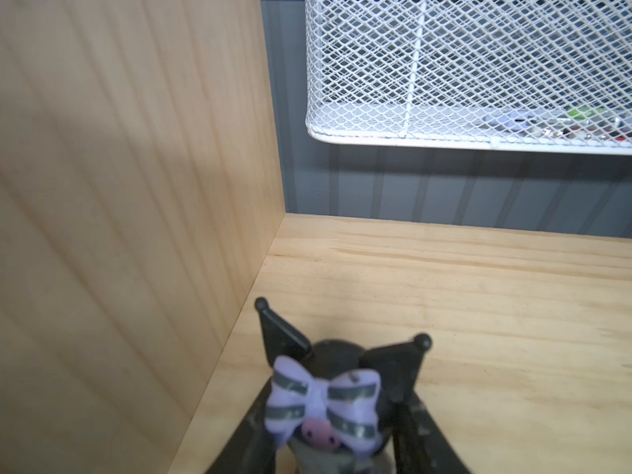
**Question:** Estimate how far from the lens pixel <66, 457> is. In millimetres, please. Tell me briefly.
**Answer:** Roughly 70 mm from the viewpoint.

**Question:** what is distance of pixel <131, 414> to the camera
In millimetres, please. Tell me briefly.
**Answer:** Estimated at 88 mm.

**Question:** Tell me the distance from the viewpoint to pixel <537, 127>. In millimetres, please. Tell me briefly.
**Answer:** I'd say 167 mm.

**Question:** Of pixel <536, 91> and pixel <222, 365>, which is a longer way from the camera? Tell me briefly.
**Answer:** Pixel <536, 91>, by depth.

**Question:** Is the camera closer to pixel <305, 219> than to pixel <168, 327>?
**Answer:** nope

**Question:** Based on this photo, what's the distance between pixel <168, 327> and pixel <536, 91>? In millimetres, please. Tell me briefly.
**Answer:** My estimate is 288 mm.

